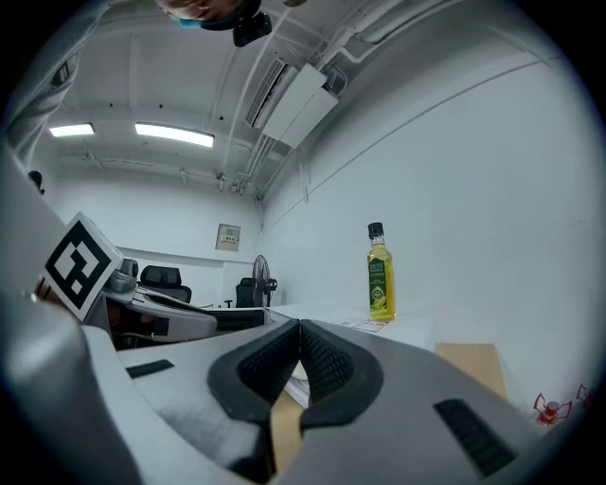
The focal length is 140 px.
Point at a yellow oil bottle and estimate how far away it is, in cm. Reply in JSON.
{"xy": [380, 275], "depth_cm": 26.2}
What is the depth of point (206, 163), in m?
2.217
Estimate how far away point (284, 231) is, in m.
2.084
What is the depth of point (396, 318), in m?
0.244
